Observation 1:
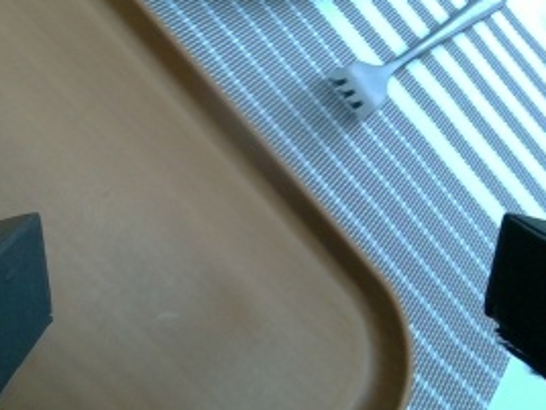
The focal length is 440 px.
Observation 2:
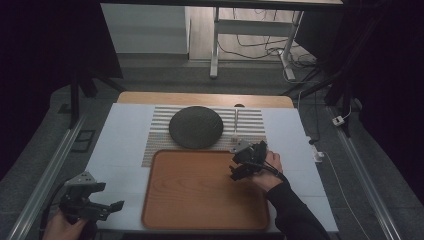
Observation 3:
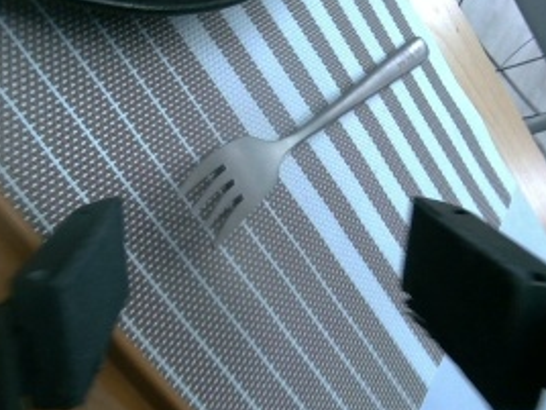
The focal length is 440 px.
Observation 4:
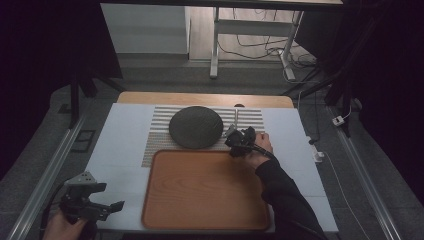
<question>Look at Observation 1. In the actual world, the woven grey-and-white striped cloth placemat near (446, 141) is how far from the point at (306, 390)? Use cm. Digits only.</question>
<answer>13</answer>
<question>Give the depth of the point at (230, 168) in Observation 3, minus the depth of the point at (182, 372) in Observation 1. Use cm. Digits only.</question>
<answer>2</answer>
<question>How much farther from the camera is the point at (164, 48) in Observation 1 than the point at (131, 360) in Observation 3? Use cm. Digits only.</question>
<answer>4</answer>
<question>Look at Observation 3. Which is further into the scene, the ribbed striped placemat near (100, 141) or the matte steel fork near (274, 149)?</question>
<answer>matte steel fork</answer>
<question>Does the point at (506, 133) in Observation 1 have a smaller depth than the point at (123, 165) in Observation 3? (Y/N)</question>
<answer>N</answer>
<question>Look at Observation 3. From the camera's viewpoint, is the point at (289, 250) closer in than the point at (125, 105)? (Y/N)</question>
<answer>N</answer>
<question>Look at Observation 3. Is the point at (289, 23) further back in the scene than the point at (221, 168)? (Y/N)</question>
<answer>Y</answer>
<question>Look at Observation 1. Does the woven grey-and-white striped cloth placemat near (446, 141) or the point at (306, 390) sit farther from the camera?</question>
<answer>woven grey-and-white striped cloth placemat near (446, 141)</answer>
